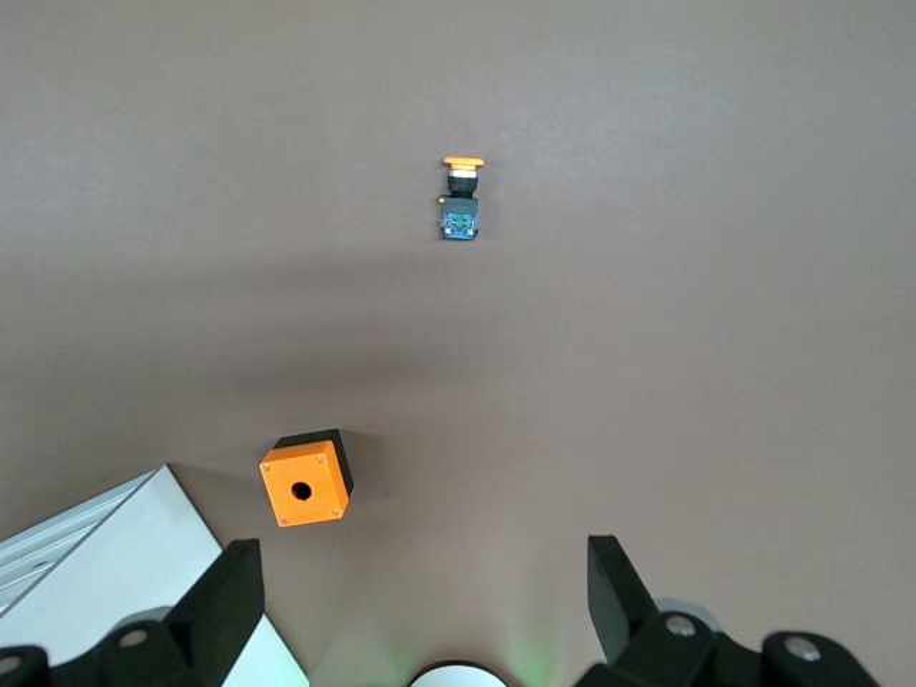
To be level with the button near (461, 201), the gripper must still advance thirty-nine centimetres.
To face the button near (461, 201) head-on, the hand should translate one centimetre right and fifteen centimetres up.
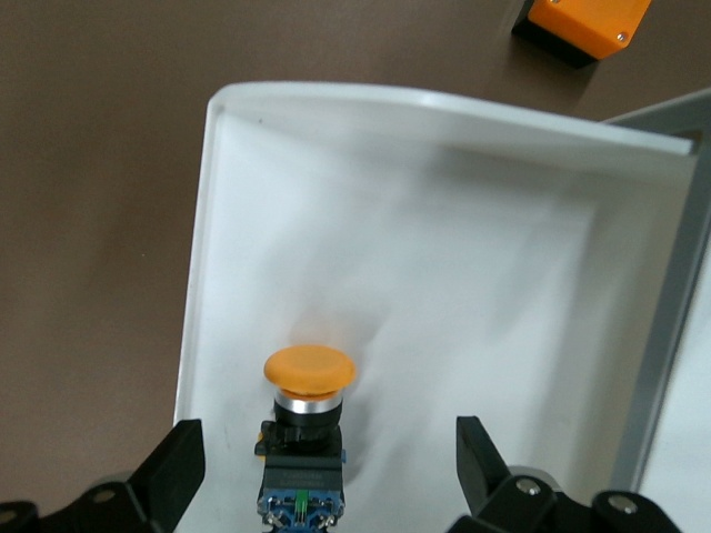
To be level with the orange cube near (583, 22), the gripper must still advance nineteen centimetres.
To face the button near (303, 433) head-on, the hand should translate one centimetre left and one centimetre down.
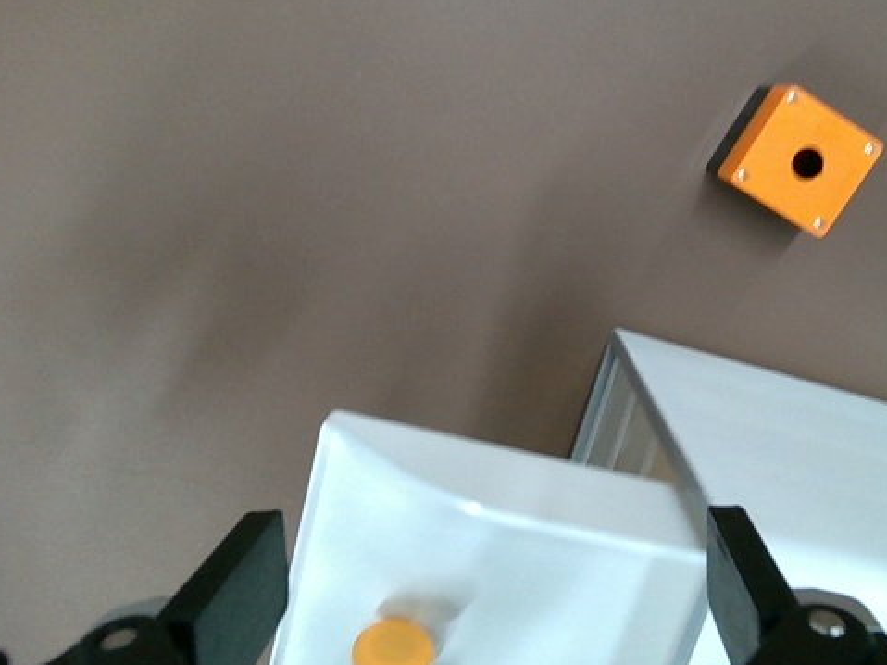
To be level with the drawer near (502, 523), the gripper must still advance eleven centimetres.
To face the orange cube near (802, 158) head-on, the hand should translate nineteen centimetres right and nine centimetres up.
